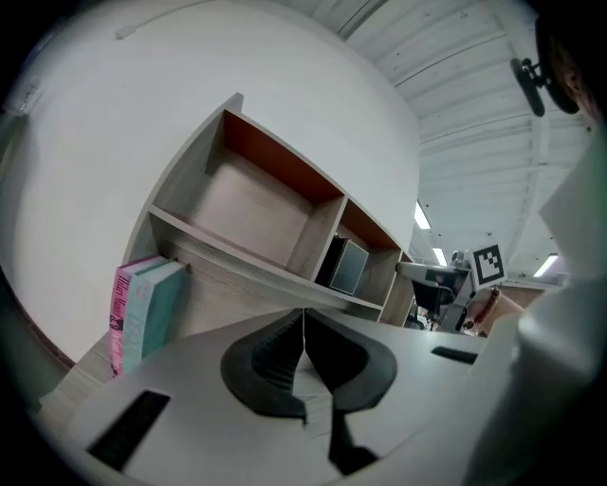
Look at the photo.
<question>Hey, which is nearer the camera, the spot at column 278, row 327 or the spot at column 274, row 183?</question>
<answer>spot at column 278, row 327</answer>
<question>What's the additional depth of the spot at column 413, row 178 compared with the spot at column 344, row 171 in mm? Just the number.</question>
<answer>299</answer>
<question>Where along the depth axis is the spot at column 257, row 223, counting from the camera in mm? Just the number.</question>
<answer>351</answer>
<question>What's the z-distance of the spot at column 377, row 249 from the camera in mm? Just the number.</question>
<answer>520</answer>
